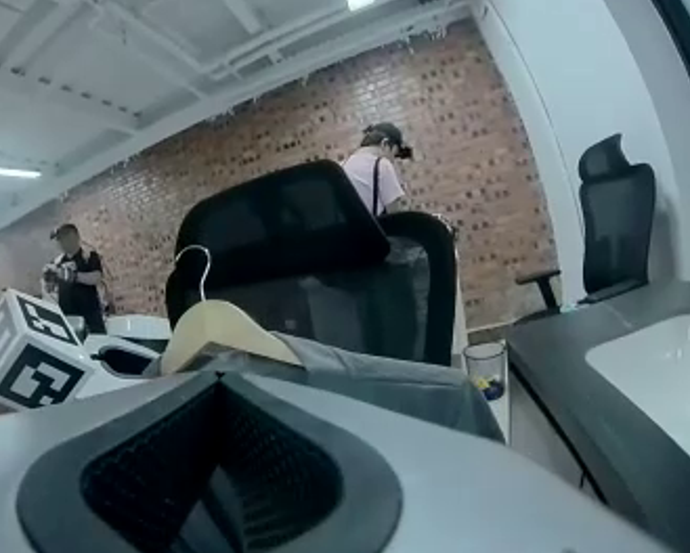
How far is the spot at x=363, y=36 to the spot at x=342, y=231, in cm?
254 centimetres

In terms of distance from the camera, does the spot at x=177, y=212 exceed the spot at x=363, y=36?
Yes

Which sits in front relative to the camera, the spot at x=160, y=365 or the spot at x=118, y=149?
The spot at x=160, y=365

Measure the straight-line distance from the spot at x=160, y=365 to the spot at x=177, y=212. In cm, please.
295 centimetres

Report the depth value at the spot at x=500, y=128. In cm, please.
232 centimetres

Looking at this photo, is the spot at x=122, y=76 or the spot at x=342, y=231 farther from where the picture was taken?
The spot at x=122, y=76

